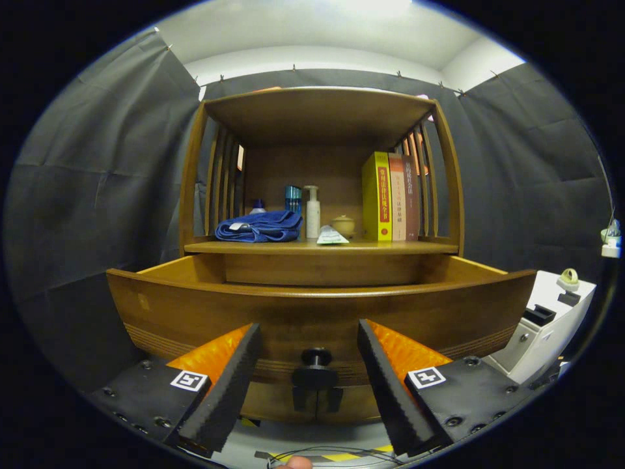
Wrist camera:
the folded blue towel at (260, 227) distance from lens - 46 centimetres
viewer distance to the white bottle at (312, 212) - 67 centimetres
depth reading for the surface at (456, 317) - 15 centimetres
